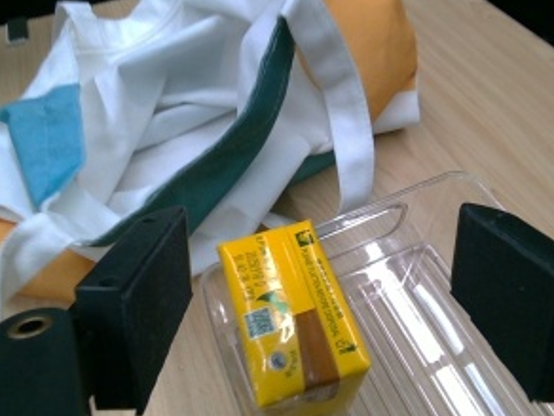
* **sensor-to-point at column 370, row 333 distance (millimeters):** 256
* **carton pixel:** column 295, row 318
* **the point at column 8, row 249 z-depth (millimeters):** 200
